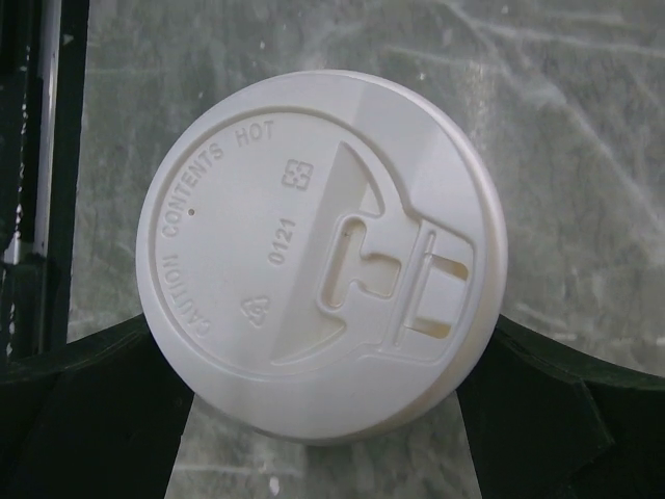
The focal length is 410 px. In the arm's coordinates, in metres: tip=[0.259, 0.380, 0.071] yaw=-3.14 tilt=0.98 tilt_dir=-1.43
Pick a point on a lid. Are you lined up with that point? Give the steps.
Lid: pixel (323, 250)
Going straight down, the gripper lands at: (325, 297)
Error right in the image: about 0.016 m
Error up in the image: about 0.013 m
Image right, in the arm's axes = (cos(yaw), sin(yaw)) = (cos(-3.14), sin(-3.14)) = (-1.000, -0.002)
Image up, in the arm's axes = (-sin(yaw), cos(yaw)) = (0.002, -1.000)
Move = error right * image right + error up * image up = 0.016 * (-1.000, -0.002) + 0.013 * (0.002, -1.000) = (-0.016, -0.013) m
Target = tip + move = (0.259, 0.380) + (-0.016, -0.013) = (0.243, 0.367) m
Length of the move = sqrt((-0.016)^2 + (-0.013)^2) = 0.021 m
Lined up (within 0.02 m)? 0.021 >= 0.02, so no
